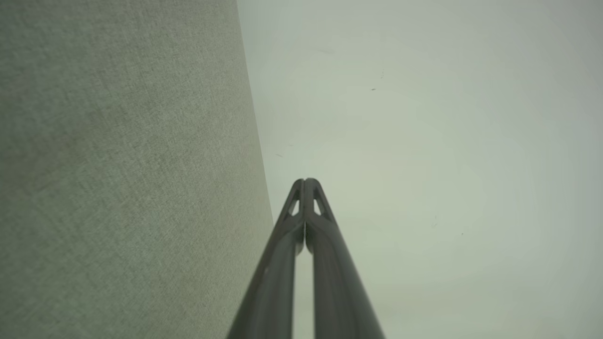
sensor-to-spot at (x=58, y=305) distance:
4.4 inches
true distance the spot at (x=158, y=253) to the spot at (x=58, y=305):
2.7 inches
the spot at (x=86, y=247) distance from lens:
4.9 inches
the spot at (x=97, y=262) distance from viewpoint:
5.2 inches
